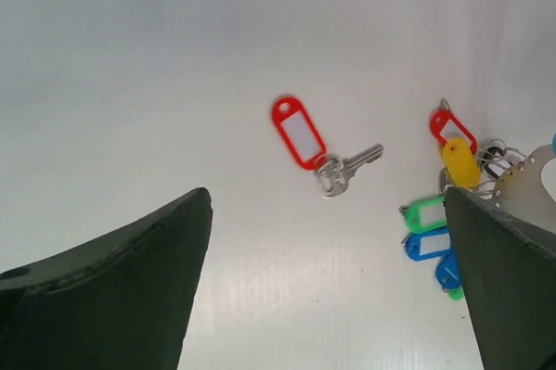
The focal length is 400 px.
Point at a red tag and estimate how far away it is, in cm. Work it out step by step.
Position in the image: (290, 117)
Edges: (279, 99), (318, 166)
Size in pixels = √((318 - 279)² + (166 - 99)²) = 78 px
Actual size ≈ 4.9 cm
Depth = focal length · actual size / size in pixels = 400 · 4.9 / 78 = 25.1 cm
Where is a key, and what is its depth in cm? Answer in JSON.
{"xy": [334, 174], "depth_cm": 26.1}
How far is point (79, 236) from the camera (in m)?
0.197
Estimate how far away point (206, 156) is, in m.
0.222
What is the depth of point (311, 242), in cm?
25.9
